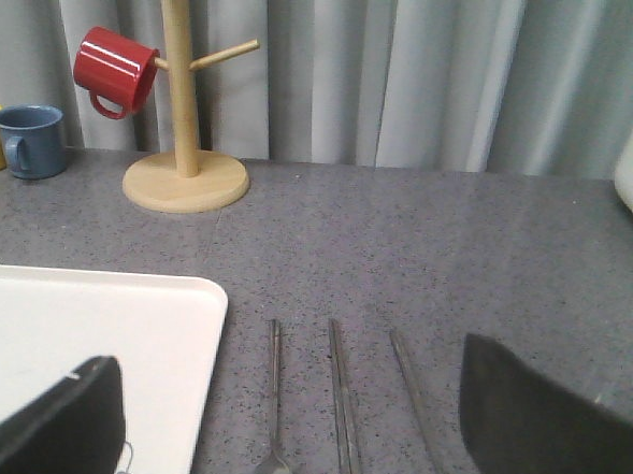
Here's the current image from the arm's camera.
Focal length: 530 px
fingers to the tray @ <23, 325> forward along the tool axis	27.1 cm
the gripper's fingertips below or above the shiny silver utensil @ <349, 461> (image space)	above
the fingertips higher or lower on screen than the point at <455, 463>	higher
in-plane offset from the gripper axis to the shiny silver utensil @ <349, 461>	3.6 cm to the right / 17.3 cm down
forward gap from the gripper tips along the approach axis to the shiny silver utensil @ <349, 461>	16.7 cm
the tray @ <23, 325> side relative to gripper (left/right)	left
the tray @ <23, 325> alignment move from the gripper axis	21.1 cm to the left / 13.5 cm down
